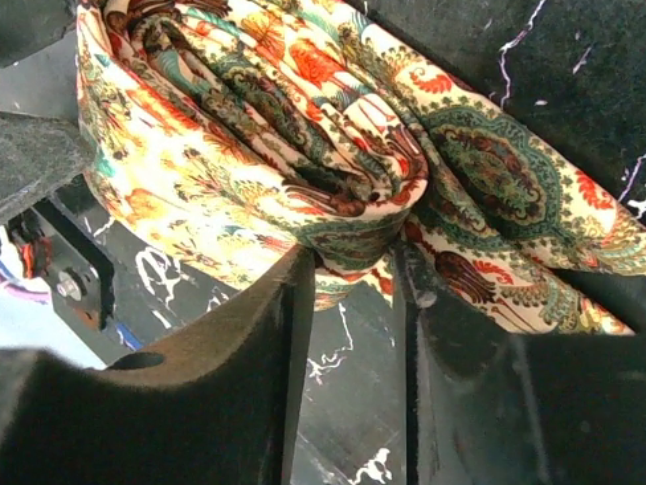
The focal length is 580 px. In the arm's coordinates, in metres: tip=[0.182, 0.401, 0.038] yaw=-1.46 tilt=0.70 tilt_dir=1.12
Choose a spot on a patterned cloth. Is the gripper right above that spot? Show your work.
Patterned cloth: pixel (283, 134)
Where the gripper would land: (350, 255)
Gap right in the picture ≈ -0.021 m
Gap up in the picture ≈ 0.028 m
Picture right, in the arm's axes = (cos(yaw), sin(yaw)) = (cos(-1.46), sin(-1.46)) = (0.111, -0.994)
Picture up, in the arm's axes = (-sin(yaw), cos(yaw)) = (0.994, 0.111)
Move = gap right × picture right + gap up × picture up = -0.021 × (0.111, -0.994) + 0.028 × (0.994, 0.111) = (0.026, 0.024) m
New position = tip + move = (0.182, 0.401) + (0.026, 0.024) = (0.208, 0.425) m
Length of the move = √(0.026² + 0.024²) = 0.035 m
Lined up (within 0.02 m)? 0.035 ≥ 0.02, so no
